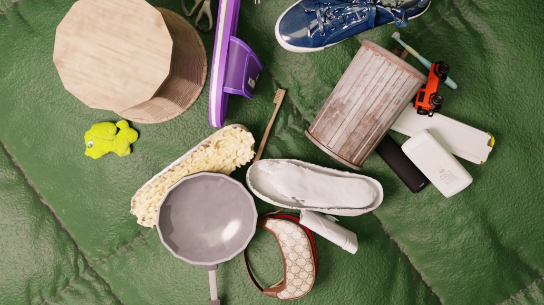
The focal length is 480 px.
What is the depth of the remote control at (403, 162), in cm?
90.7
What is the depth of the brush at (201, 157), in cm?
90.6
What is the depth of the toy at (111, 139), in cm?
92.7
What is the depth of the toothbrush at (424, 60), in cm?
90.3
